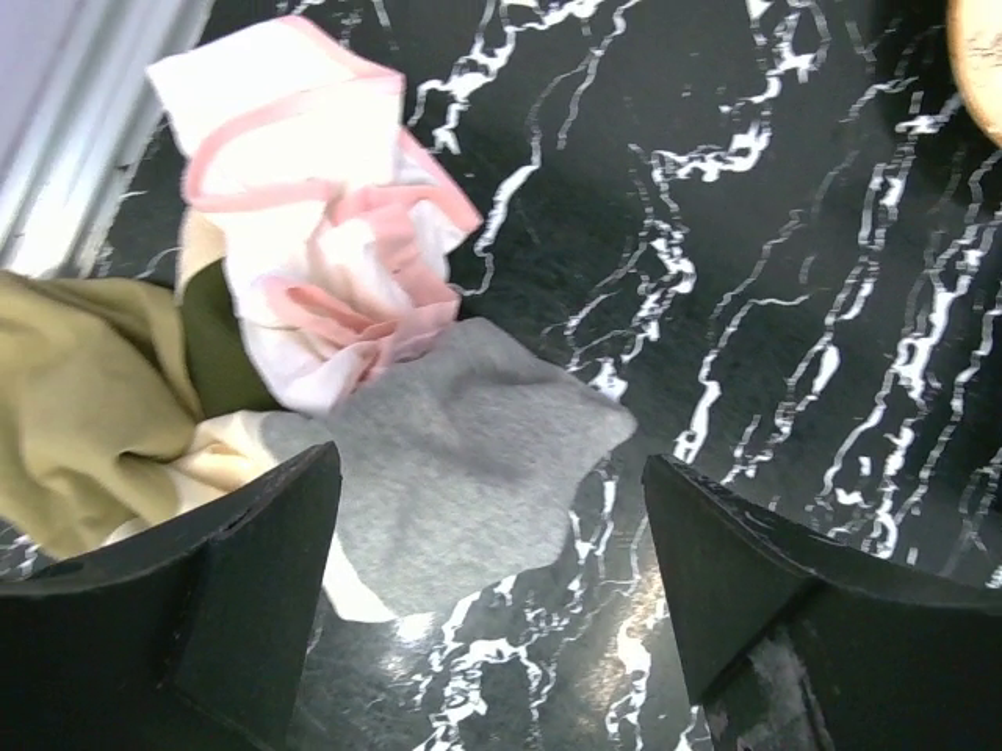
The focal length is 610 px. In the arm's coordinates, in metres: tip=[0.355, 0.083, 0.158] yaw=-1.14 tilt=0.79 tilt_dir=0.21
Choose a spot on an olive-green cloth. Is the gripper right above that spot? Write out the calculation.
Olive-green cloth: pixel (99, 402)
Spot straight below the gripper: (458, 418)
Offset right in the picture: about -0.123 m
Offset up in the picture: about 0.004 m
Picture right, in the arm's axes = (cos(yaw), sin(yaw)) = (cos(-1.14), sin(-1.14)) = (0.418, -0.909)
Picture up, in the arm's axes = (-sin(yaw), cos(yaw)) = (0.909, 0.418)
Move = offset right * picture right + offset up * picture up = -0.123 * (0.418, -0.909) + 0.004 * (0.909, 0.418) = (-0.048, 0.113) m
New position = tip + move = (0.355, 0.083) + (-0.048, 0.113) = (0.307, 0.196) m
Length of the move = sqrt((-0.048)^2 + 0.113^2) = 0.123 m
Lined up (within 0.02 m)? 0.123 >= 0.02, so no
